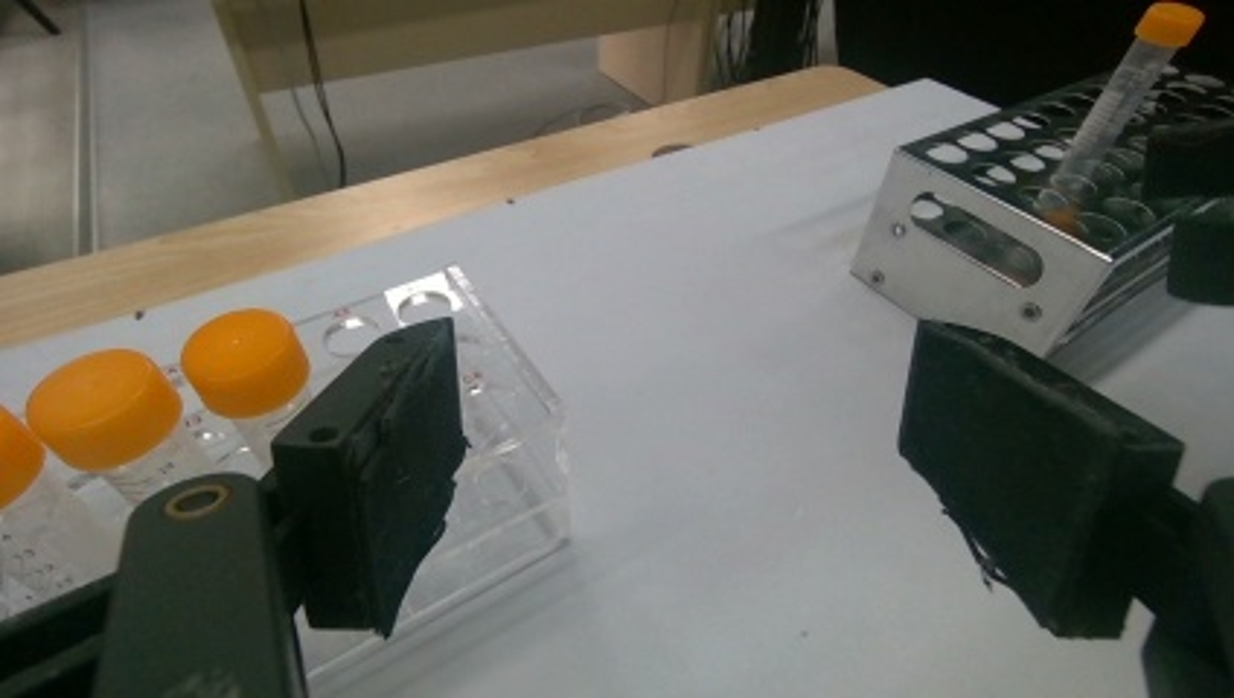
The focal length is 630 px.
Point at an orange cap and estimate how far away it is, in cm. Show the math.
Location: (106, 405)
Opposite edges: (69, 363), (137, 454)
Size in the image = √((137 - 69)² + (454 - 363)²) = 114 px
True size ≈ 2.2 cm
Depth = focal length · true size / size in the image = 630 · 2.2 / 114 = 12.2 cm
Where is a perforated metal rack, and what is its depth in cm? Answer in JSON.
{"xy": [990, 269], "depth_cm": 27.6}
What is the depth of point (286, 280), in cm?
32.5
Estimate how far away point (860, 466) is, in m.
0.25
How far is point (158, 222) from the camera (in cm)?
152.8
